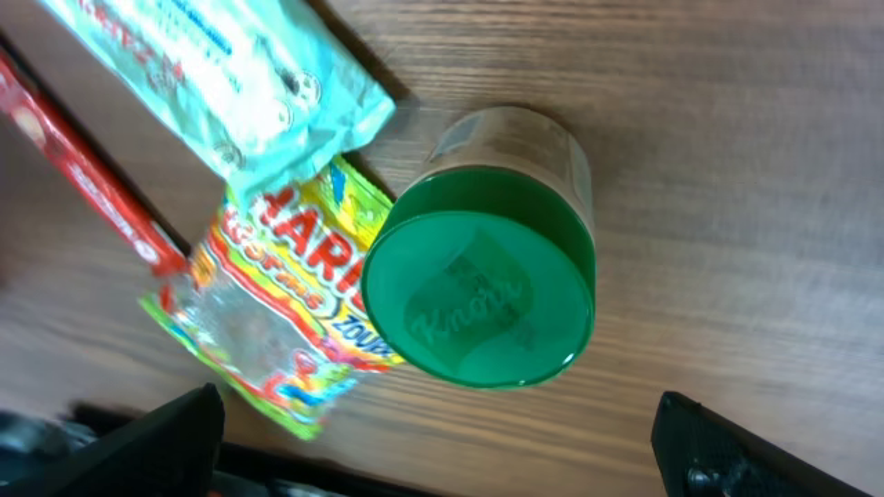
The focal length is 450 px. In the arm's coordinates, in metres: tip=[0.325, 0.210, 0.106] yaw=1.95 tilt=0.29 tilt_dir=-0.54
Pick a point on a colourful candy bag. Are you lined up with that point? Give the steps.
Colourful candy bag: at (263, 311)
Spot straight below the gripper: (468, 303)
Offset right in the image ≈ -0.117 m
Offset up in the image ≈ -0.079 m
Image right, in the arm's axes = (cos(yaw), sin(yaw)) = (cos(1.95), sin(1.95)) = (-0.370, 0.929)
Image up, in the arm's axes = (-sin(yaw), cos(yaw)) = (-0.929, -0.370)
Move = offset right * image right + offset up * image up = -0.117 * (-0.370, 0.929) + (-0.079) * (-0.929, -0.370) = (0.117, -0.079) m
New position = tip + move = (0.325, 0.210) + (0.117, -0.079) = (0.442, 0.131) m
Distance to move = sqrt(0.117^2 + (-0.079)^2) = 0.141 m
Lined up (within 0.02 m)? 0.141 >= 0.02, so no
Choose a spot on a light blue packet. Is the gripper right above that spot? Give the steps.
Light blue packet: at (238, 68)
Spot straight below the gripper: (468, 303)
Offset right in the image ≈ -0.101 m
Offset up in the image ≈ 0.043 m
Image right, in the arm's axes = (cos(yaw), sin(yaw)) = (cos(1.95), sin(1.95)) = (-0.370, 0.929)
Image up, in the arm's axes = (-sin(yaw), cos(yaw)) = (-0.929, -0.370)
Move = offset right * image right + offset up * image up = -0.101 * (-0.370, 0.929) + 0.043 * (-0.929, -0.370) = (-0.003, -0.110) m
New position = tip + move = (0.325, 0.210) + (-0.003, -0.110) = (0.322, 0.100) m
Distance to move = sqrt((-0.003)^2 + (-0.110)^2) = 0.110 m
Lined up (within 0.02 m)? 0.110 >= 0.02, so no
